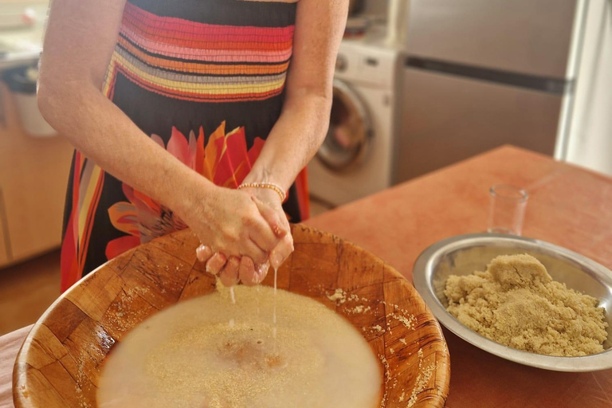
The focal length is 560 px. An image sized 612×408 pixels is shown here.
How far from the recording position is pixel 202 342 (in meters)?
0.80

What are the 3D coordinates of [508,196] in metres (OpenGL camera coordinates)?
(0.41, 0.02, -1.12)

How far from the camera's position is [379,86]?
288 centimetres

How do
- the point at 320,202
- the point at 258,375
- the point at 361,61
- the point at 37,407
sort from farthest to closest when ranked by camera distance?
the point at 320,202 > the point at 361,61 > the point at 258,375 > the point at 37,407

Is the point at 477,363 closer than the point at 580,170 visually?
Yes

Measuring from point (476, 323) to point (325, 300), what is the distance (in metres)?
0.23

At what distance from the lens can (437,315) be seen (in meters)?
0.77

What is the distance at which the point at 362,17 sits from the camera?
136 inches

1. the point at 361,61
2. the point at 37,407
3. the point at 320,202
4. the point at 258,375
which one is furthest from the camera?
the point at 320,202

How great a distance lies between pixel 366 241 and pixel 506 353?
17.5 inches

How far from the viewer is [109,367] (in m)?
0.74

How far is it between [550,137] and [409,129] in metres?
0.74

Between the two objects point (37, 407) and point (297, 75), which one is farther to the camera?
point (297, 75)

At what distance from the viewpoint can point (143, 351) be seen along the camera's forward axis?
78 cm

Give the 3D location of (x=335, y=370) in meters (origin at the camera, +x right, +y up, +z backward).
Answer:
(0.04, -0.23, -0.76)

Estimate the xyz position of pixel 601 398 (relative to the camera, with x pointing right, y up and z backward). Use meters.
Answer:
(0.39, -0.25, -0.73)

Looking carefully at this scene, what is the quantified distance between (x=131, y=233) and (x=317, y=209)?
2375 mm

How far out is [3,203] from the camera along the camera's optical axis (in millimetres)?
2316

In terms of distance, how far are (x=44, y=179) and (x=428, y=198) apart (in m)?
1.81

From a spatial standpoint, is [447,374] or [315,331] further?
[315,331]

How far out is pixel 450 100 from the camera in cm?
266

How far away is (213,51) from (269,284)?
408 millimetres

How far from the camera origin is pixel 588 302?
2.74ft
